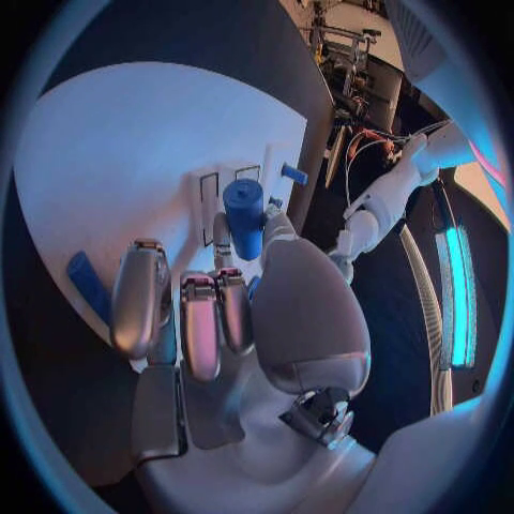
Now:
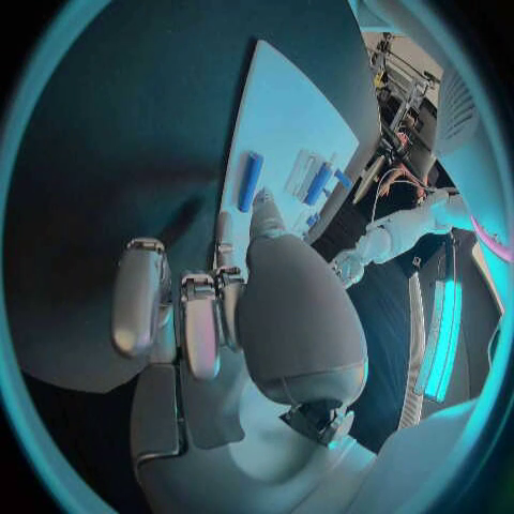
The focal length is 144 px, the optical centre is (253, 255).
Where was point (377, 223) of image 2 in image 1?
[355, 205]
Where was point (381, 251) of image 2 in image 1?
[369, 237]
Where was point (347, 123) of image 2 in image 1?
[275, 96]
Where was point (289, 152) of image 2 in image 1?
[161, 195]
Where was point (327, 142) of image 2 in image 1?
[245, 137]
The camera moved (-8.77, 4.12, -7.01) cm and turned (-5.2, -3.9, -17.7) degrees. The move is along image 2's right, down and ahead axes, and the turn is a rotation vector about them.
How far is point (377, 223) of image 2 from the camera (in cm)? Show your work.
In image 1: (355, 205)
Lens distortion: too large to triangulate
Depth by eye ≈ 36.5 cm
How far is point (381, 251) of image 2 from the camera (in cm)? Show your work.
In image 1: (369, 237)
Lens distortion: too large to triangulate
Depth by eye ≈ 33.1 cm
